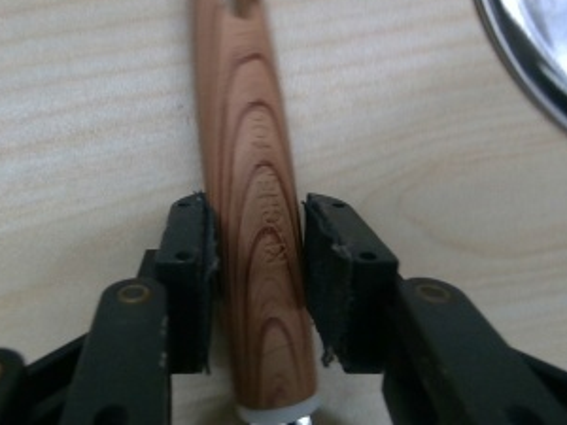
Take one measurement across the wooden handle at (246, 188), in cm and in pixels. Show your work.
Real size ≈ 2.0 cm
Endpoints: (208, 194), (293, 183)
Apparent size = sqrt((293 - 208)^2 + (194 - 183)^2) = 86 px
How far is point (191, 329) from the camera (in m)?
0.07
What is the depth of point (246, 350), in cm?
9.2
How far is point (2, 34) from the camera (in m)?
0.11
